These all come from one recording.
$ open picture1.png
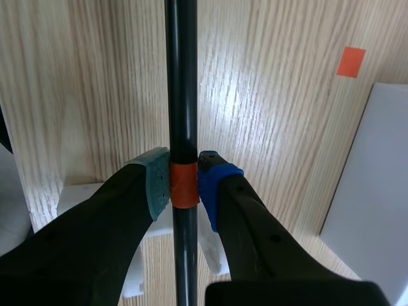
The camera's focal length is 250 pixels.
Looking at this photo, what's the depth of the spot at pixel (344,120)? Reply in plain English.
19.2 cm or so.

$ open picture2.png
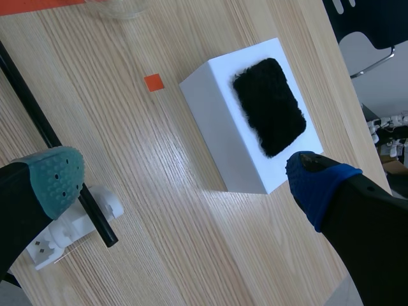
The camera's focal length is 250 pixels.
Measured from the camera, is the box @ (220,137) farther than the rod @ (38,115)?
yep

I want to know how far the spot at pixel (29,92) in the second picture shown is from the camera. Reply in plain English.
23.4 cm or so.

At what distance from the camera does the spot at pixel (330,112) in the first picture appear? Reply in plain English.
The camera is 18.4 cm from the spot at pixel (330,112) in the first picture.

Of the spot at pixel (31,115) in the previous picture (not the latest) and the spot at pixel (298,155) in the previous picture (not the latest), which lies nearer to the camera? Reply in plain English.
The closer one is the spot at pixel (31,115) in the previous picture (not the latest).

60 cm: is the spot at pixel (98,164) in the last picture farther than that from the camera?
nope

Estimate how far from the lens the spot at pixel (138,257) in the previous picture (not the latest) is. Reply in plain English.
11.4 cm from the camera.

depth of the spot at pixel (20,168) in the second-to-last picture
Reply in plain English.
The spot at pixel (20,168) in the second-to-last picture sits about 12.9 cm away.

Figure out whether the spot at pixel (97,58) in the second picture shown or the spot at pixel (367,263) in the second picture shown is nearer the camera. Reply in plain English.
Looks like the spot at pixel (367,263) in the second picture shown.

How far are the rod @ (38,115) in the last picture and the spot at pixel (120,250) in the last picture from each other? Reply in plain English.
Looks like 15.9 cm.

